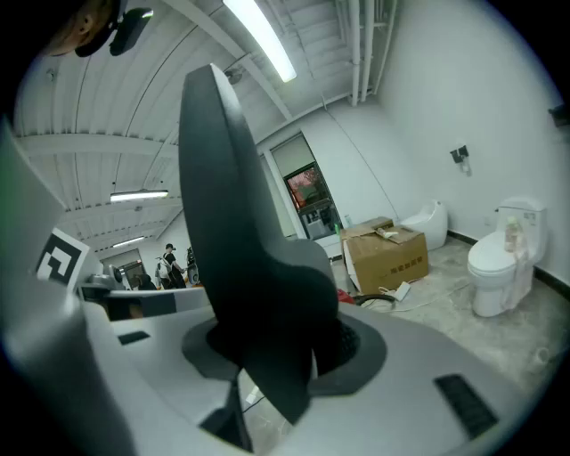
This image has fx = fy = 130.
How far into the scene is point (166, 173), counting from the camera?
209 cm

What is the true 3D distance from point (348, 211) to point (308, 159)?
124 cm

Of the two, point (362, 222) and point (272, 175), which is closest to the camera?
point (362, 222)

How far apart are point (362, 222) and point (166, 173) in real space, point to point?
390 cm

closer one? point (348, 211) / point (216, 220)
point (216, 220)

How far back from point (371, 180) is point (308, 159) along the optical axis?
48 cm

